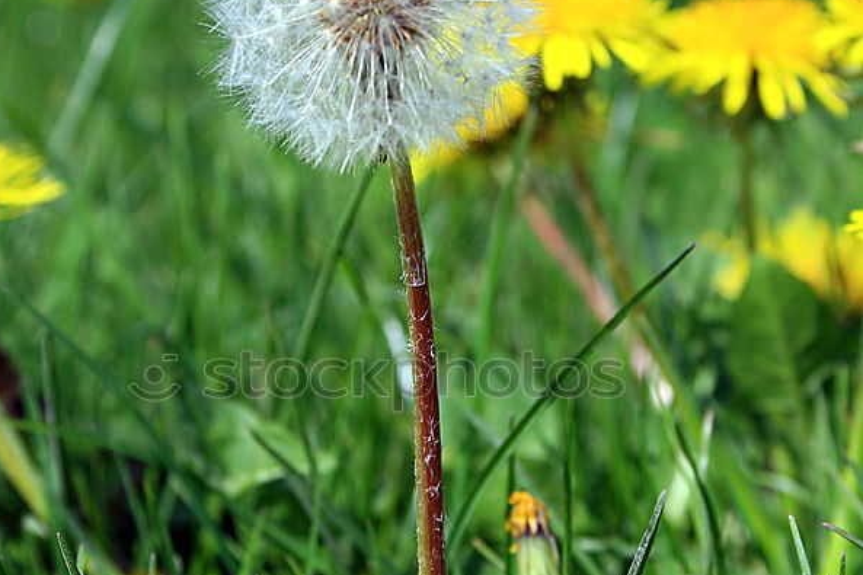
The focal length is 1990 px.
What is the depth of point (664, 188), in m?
0.56
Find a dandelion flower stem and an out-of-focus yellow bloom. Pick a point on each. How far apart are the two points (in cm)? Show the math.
Dandelion flower stem: at (431, 502), depth ≈ 27.4 cm
Out-of-focus yellow bloom: at (750, 53), depth ≈ 39.7 cm
Gap in the image plane ≈ 10.6 cm
Depth gap = 39.7 - 27.4 = 12.3 cm
Straight-line distance = √(gap in the image plane² + depth gap²) = √(10.6² + 12.3²) = 16.2 cm
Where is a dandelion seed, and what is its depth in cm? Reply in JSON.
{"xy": [371, 9], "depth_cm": 27.5}
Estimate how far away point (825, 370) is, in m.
0.40
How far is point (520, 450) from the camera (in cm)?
39.8
